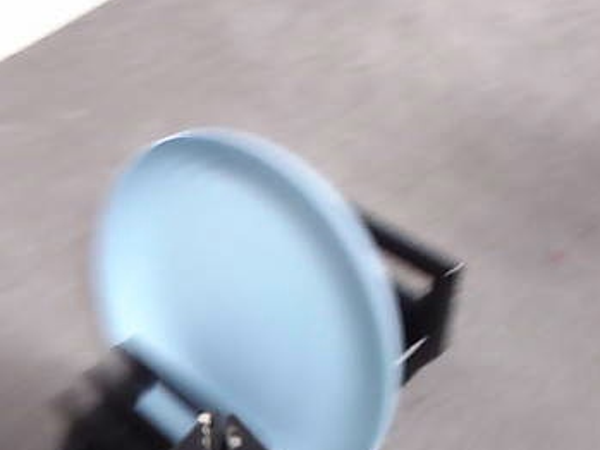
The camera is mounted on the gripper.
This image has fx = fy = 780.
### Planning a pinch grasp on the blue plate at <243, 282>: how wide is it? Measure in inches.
7.6

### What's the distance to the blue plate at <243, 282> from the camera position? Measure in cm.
43.7

